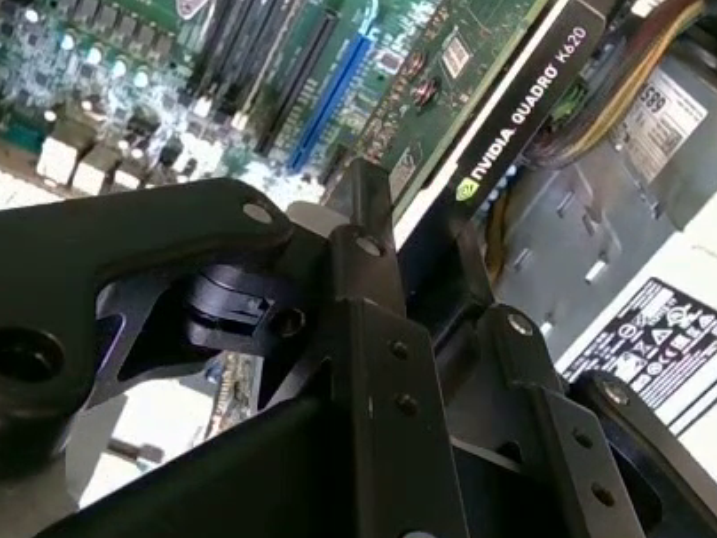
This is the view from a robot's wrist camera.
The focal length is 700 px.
What depth does the camera see the point at x=584, y=453 at?
Answer:
Close to 8.8 centimetres.
Estimate the distance between the camera and the point at x=636, y=135.
Answer:
Depth: 32.2 centimetres.
Which is nearer in depth, the point at x=543, y=153 or the point at x=267, y=443?
Answer:
Going with the point at x=267, y=443.
The point at x=694, y=356 or the point at x=449, y=494, farther from camera?
Answer:
The point at x=694, y=356 lies farther out.
How long would a straight line from the point at x=449, y=494 to the point at x=339, y=80 be?
Answer:
32.9 centimetres or so.
